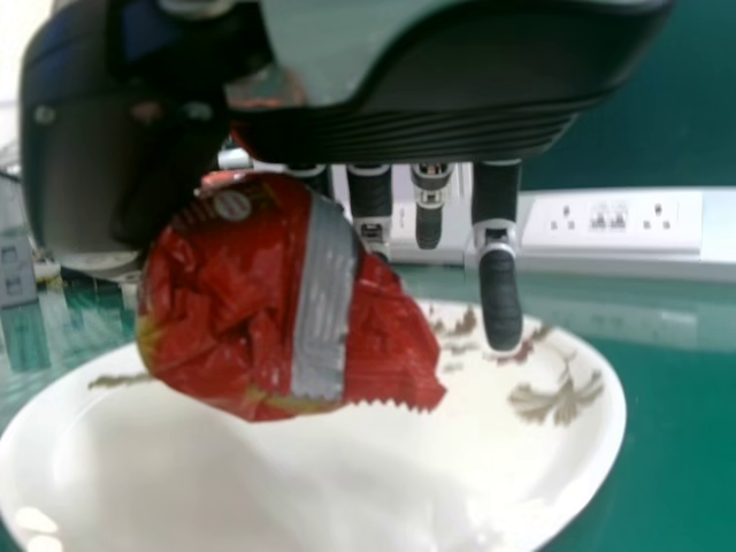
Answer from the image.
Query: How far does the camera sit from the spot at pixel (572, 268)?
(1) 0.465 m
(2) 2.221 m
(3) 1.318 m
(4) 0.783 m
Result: 1
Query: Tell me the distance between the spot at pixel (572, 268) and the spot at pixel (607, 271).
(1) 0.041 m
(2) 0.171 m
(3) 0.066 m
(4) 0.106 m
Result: 1
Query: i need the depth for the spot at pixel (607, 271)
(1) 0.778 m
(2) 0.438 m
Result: 2
